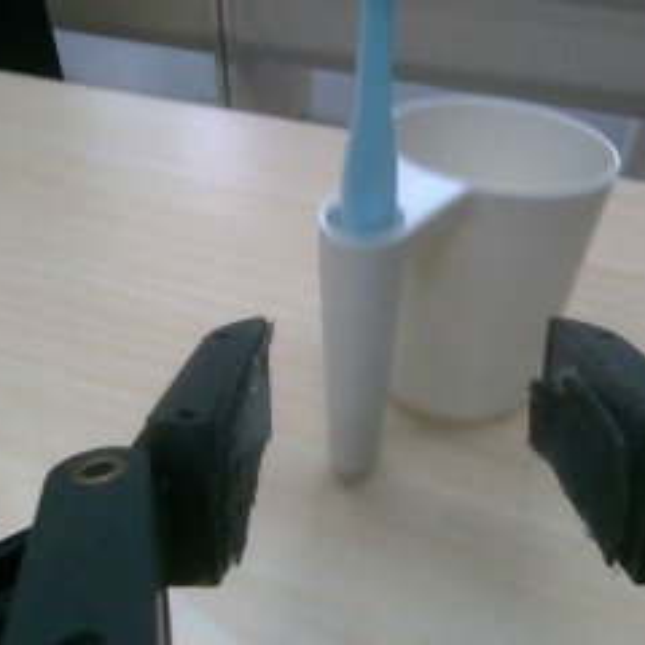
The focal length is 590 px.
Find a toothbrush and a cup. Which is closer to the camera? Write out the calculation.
Toothbrush: at (369, 197), depth ≈ 13.4 cm
Cup: at (447, 288), depth ≈ 17.9 cm
Comparison: 13.4 < 17.9
Closer: toothbrush
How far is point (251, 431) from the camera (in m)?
0.09
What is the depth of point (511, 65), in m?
1.37
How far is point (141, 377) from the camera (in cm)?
23.3
